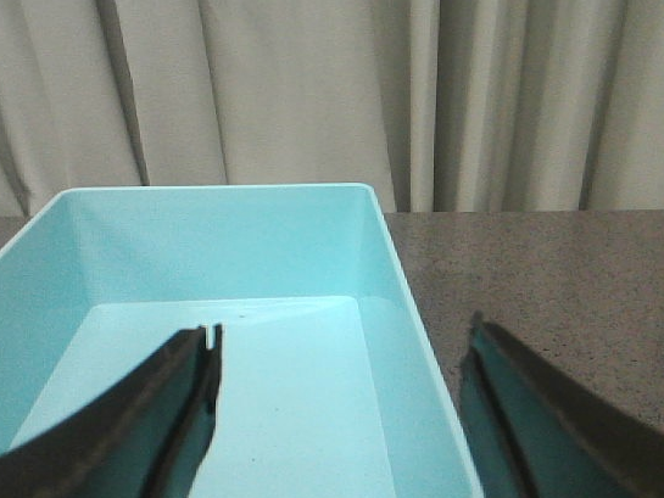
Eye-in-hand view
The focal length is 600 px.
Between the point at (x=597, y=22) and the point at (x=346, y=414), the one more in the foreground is the point at (x=346, y=414).
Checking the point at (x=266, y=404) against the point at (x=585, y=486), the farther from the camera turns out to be the point at (x=266, y=404).
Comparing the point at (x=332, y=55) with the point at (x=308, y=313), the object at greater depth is the point at (x=332, y=55).
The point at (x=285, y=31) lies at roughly 60.6cm from the camera.
